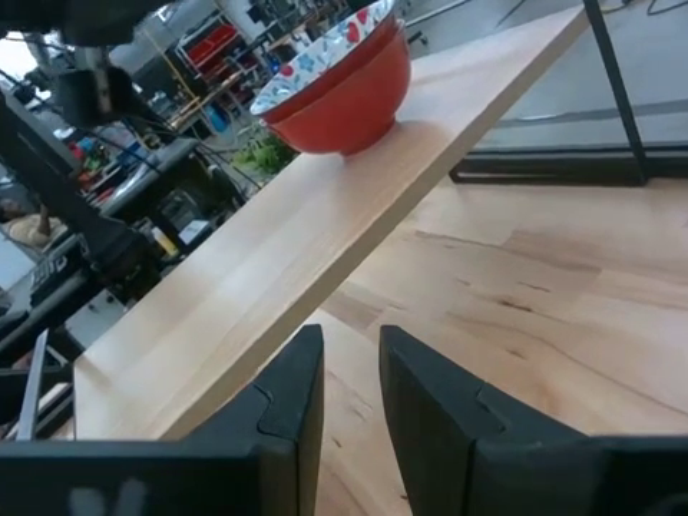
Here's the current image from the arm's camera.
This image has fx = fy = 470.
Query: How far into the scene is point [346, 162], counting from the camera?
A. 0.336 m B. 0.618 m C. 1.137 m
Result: A. 0.336 m
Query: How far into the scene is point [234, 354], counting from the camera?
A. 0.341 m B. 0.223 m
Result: B. 0.223 m
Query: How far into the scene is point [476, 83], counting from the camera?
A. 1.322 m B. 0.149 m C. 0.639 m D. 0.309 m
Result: D. 0.309 m
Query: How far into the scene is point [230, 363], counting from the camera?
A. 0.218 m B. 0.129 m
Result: A. 0.218 m
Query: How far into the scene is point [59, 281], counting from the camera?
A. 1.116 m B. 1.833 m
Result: A. 1.116 m
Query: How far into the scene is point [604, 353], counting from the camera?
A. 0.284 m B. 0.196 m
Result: A. 0.284 m
